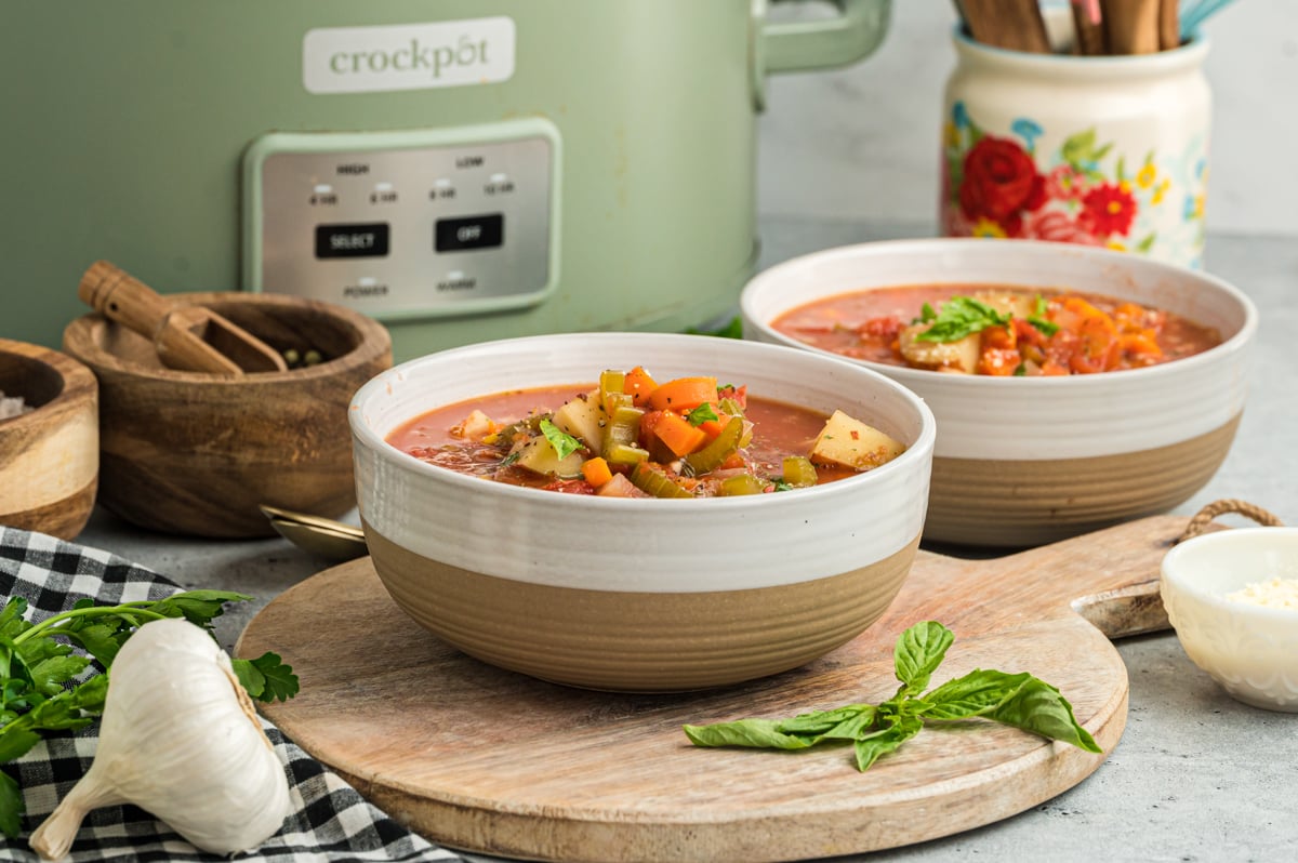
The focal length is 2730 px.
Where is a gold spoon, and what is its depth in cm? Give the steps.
Position in the image: (317, 533)
Endpoints: (260, 507), (366, 551)
Span in pixels = √((366 − 260)² + (551 − 507)²) = 115 px
Real span ≈ 3.5 cm
Distance = focal length × real span / span in pixels = 2730 × 3.5 / 115 = 83.1 cm
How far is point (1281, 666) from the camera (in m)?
0.741
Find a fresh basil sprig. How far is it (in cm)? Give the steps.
Position in the image: (914, 706)
Endpoints: (684, 729), (1058, 690)
Span in pixels = √((1058 − 684)² + (729 − 690)²) = 376 px
Real span ≈ 9.8 cm
Distance = focal length × real span / span in pixels = 2730 × 9.8 / 376 = 71.2 cm
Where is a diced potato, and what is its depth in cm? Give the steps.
Position in the image: (852, 443)
Endpoints: (816, 439), (904, 450)
Span in pixels = √((904 − 816)² + (450 − 439)²) = 89 px
Real span ≈ 2.5 cm
Distance = focal length × real span / span in pixels = 2730 × 2.5 / 89 = 76.7 cm
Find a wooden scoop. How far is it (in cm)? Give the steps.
Position in the image: (175, 326)
Endpoints: (82, 279), (285, 370)
Span in pixels = √((285 − 82)² + (370 − 279)²) = 222 px
Real span ≈ 7.0 cm
Distance = focal length × real span / span in pixels = 2730 × 7.0 / 222 = 86.1 cm
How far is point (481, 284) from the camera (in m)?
0.932
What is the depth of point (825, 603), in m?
0.706
